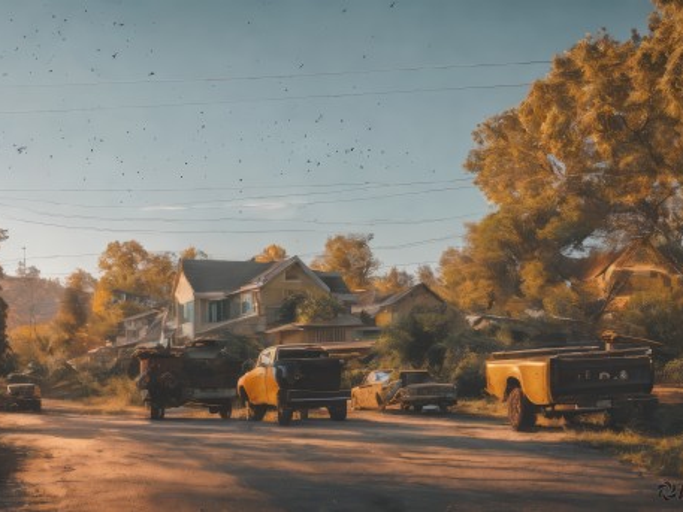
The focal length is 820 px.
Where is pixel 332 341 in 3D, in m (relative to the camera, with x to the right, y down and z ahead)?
(-0.59, 5.63, 54.32)

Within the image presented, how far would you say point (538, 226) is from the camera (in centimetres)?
5453

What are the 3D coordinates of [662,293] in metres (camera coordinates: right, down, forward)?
(15.27, 1.78, 39.02)

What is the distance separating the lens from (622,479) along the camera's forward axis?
1030 cm

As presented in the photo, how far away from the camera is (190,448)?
13.9 metres

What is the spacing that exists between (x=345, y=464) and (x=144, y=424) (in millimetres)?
11606

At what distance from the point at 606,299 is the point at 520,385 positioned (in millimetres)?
29786

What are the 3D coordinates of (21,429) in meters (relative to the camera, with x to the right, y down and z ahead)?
(-7.53, 4.08, 19.41)

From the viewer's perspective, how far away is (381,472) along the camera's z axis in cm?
1074

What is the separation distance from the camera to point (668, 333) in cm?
3569

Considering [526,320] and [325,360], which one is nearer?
[325,360]

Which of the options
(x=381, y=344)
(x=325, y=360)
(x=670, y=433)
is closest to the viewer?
(x=670, y=433)

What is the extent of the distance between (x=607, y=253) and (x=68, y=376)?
40.8 m

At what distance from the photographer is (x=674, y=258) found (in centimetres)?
4604

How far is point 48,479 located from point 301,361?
1045cm

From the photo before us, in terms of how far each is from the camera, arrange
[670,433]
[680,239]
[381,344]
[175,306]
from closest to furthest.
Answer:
[670,433] → [381,344] → [680,239] → [175,306]

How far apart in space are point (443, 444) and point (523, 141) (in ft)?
77.5

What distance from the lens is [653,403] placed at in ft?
54.2

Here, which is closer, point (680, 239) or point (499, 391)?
point (499, 391)

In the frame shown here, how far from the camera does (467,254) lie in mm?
59928

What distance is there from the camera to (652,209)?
87.6ft

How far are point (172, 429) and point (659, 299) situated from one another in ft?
85.0

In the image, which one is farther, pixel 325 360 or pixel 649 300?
pixel 649 300
